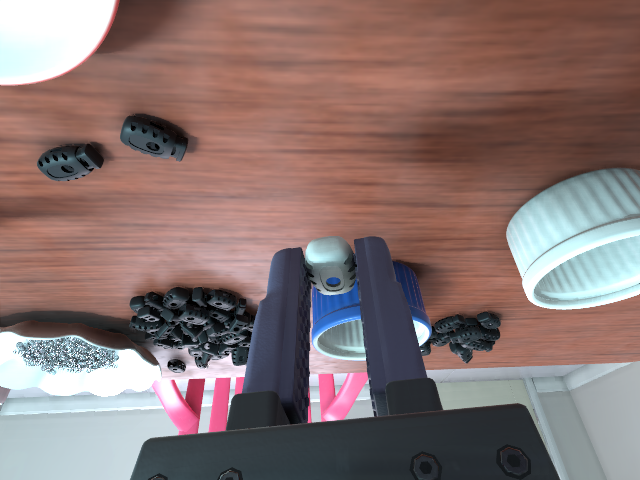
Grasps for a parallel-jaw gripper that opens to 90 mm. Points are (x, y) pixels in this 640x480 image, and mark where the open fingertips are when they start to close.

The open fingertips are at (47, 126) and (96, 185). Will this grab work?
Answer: Yes

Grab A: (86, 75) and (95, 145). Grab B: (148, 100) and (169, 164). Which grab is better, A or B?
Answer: B

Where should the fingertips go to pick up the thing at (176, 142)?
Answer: [[152, 161], [161, 100]]

